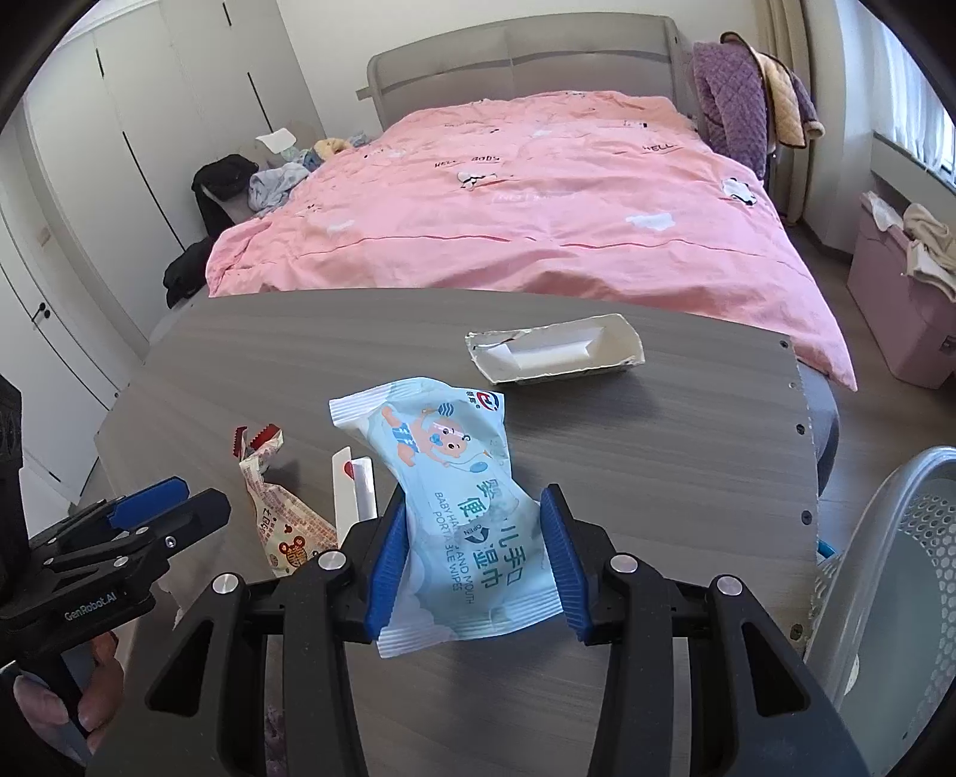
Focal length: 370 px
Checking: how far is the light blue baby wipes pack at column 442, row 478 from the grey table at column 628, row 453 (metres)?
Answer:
0.102 meters
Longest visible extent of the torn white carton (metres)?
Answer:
0.084 meters
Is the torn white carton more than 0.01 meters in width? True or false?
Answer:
True
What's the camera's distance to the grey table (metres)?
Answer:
0.170 meters
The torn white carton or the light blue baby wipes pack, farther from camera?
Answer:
The torn white carton
